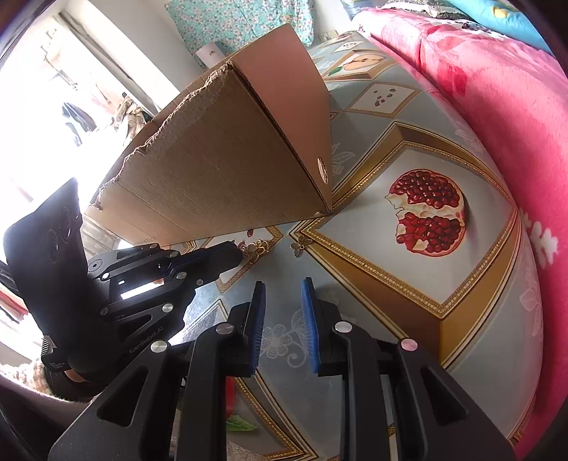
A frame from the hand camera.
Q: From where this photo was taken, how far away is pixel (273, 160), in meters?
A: About 0.111 m.
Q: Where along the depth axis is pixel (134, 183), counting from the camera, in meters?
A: 0.138 m or so.
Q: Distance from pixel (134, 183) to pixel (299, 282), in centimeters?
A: Close to 14.3 cm.
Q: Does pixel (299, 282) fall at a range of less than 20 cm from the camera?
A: Yes.
